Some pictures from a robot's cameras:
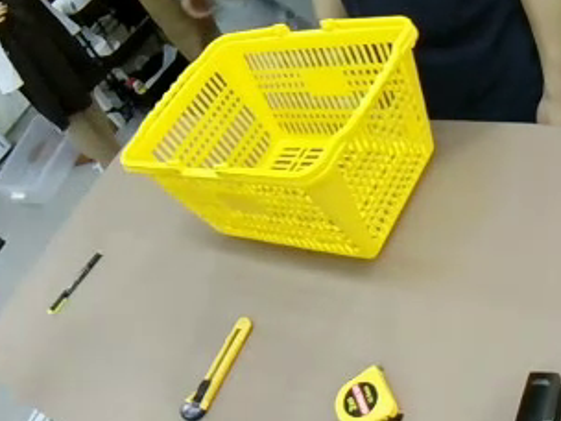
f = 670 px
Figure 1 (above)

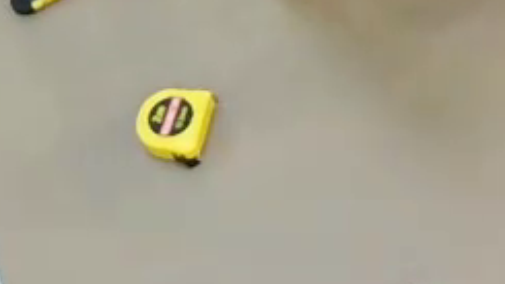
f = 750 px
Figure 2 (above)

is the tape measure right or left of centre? left
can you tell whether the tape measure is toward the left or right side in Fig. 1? right
